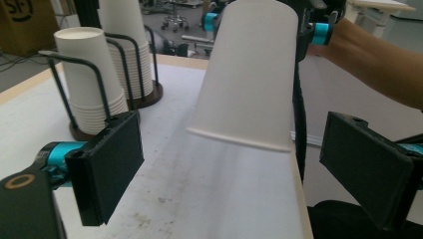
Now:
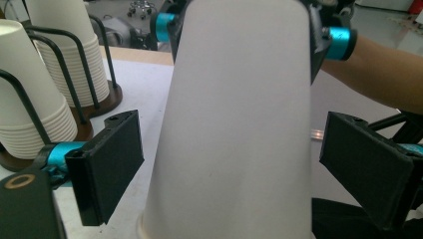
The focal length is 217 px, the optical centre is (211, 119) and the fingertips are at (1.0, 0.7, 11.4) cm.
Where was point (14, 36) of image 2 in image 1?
[96, 39]
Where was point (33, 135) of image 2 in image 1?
[101, 115]
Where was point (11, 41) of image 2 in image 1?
[94, 43]
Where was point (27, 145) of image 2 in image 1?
[96, 123]
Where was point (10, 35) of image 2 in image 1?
[94, 38]
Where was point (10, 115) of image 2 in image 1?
[88, 97]
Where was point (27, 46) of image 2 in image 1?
[103, 47]
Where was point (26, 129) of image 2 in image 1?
[97, 110]
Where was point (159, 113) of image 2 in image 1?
[192, 107]
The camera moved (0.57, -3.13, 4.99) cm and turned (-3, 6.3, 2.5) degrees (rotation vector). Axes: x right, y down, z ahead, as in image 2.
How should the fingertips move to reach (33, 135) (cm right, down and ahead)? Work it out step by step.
In image 1: (101, 115)
Lens distortion: small
Corrected for the turn = (101, 115) rotated by (3, -6.3, -2.5) degrees = (69, 109)
Disparity in x = 69 - 33 = 36 px
Pixels from centre = 69 - 211 = -142 px
Depth = (focal length * move right - pixels from centre * move ahead) / disparity = (217 * 0.57 - (-142) * 4.99) / 36 = (123.69 - (-708.58)) / 36 = 832.27 / 36 = 23.1 cm
Right of the camera ~ -19.2 cm
Down from the camera ~ 1.8 cm
From the fingertips = (right, down, depth) - fingertips = (-19.2, 1.8, 23.1) - (1.0, 0.7, 11.4) = (-20.2, 1.1, 11.7) cm
Is that point where the fingertips would close? no
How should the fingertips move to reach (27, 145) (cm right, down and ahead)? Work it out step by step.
In image 1: (96, 123)
Lens distortion: small
Corrected for the turn = (96, 123) rotated by (3, -6.3, -2.5) degrees = (63, 117)
Disparity in x = 63 - 27 = 36 px
Pixels from centre = 63 - 211 = -148 px
Depth = (focal length * move right - pixels from centre * move ahead) / disparity = (217 * 0.57 - (-148) * 4.99) / 36 = (123.69 - (-738.52)) / 36 = 862.21 / 36 = 24.0 cm
Right of the camera ~ -20.6 cm
Down from the camera ~ 2.9 cm
From the fingertips = (right, down, depth) - fingertips = (-20.6, 2.9, 24.0) - (1.0, 0.7, 11.4) = (-21.6, 2.2, 12.6) cm
Is that point where the fingertips would close? no
